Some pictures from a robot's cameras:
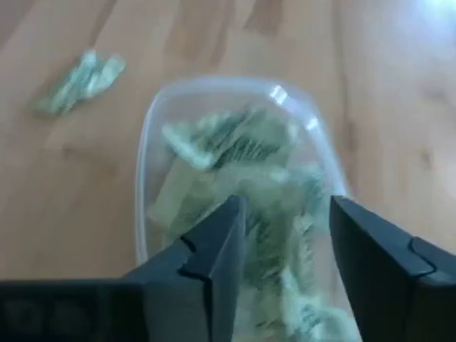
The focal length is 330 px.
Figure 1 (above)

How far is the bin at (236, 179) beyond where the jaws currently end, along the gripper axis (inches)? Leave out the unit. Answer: 1.6
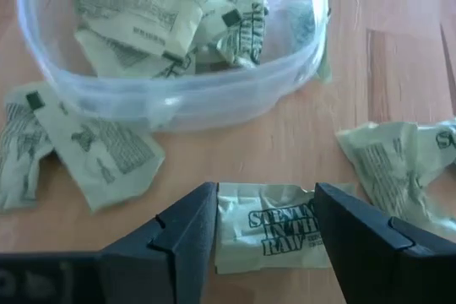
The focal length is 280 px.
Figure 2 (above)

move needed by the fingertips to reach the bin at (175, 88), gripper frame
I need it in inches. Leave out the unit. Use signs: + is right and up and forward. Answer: -1.2, +1.8, -0.8
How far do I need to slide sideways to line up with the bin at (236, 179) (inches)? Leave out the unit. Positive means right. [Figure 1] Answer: -0.9
